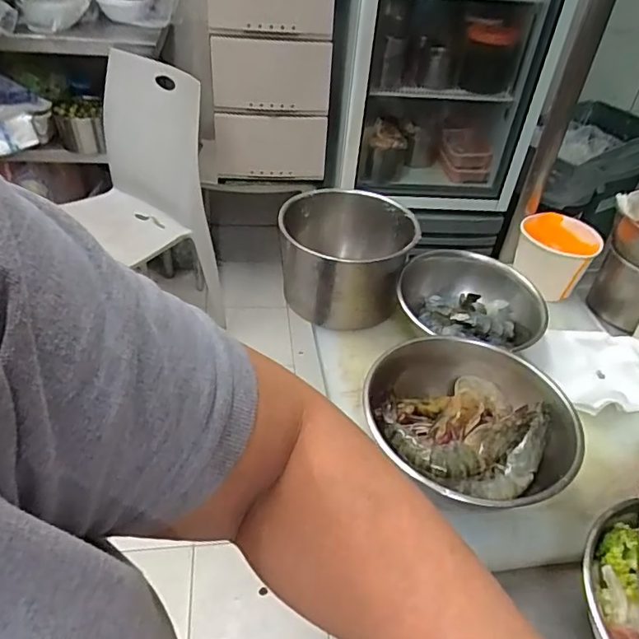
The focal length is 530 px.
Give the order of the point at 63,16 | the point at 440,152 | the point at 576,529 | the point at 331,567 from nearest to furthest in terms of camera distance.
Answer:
the point at 331,567 < the point at 576,529 < the point at 63,16 < the point at 440,152

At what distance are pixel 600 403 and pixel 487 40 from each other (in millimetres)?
1499

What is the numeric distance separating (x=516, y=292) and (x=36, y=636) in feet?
1.729

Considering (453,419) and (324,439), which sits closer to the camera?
(324,439)

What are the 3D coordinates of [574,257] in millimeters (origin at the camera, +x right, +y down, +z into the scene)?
(334, -81, 690)

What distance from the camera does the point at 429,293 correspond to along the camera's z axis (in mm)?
606

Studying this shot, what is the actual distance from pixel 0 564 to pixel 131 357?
6.9 centimetres

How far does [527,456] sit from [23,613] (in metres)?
0.381

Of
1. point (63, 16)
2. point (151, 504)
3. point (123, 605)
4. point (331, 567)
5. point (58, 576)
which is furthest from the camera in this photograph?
point (63, 16)

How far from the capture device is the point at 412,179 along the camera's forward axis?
1.911 m

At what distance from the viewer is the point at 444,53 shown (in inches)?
70.14

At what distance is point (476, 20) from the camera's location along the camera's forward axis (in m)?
1.642

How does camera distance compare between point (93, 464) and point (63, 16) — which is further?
point (63, 16)

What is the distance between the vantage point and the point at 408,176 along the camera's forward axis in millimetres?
1948

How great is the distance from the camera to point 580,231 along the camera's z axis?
0.668 meters

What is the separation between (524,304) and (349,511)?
0.373 metres

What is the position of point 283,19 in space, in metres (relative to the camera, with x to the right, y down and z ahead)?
(-0.105, -0.878, 1.540)

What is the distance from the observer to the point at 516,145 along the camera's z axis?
5.770 ft

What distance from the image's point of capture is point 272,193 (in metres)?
1.783

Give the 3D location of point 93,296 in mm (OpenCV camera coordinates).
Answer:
(-73, -8, 170)

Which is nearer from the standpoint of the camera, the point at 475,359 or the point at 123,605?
the point at 123,605

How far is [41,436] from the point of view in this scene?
0.151 m

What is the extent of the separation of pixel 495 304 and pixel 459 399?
0.529 ft
